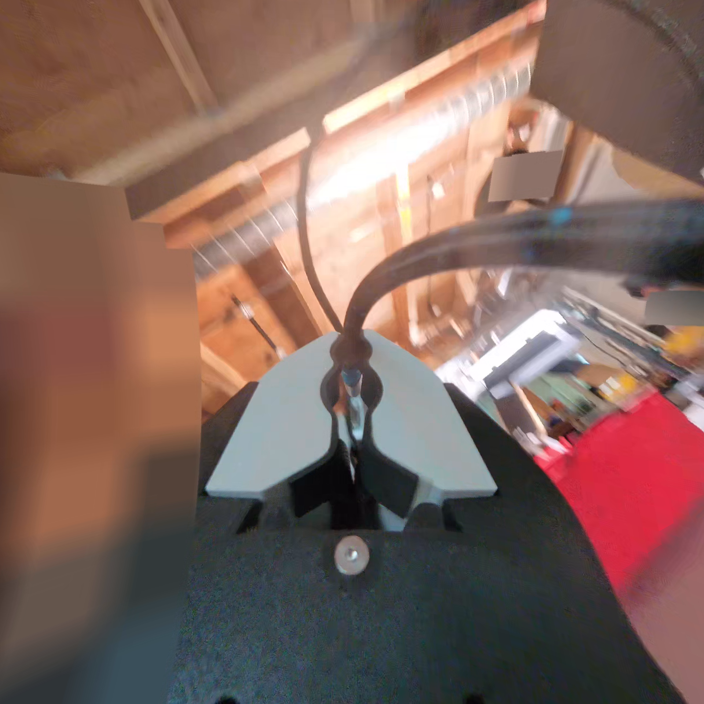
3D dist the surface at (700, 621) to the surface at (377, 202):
343.1 cm
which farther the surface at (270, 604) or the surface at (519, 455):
the surface at (519, 455)
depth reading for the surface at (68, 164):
175.8 cm
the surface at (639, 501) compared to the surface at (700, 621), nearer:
the surface at (700, 621)
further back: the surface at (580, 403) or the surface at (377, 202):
the surface at (580, 403)
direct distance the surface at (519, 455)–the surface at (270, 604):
6.1 cm
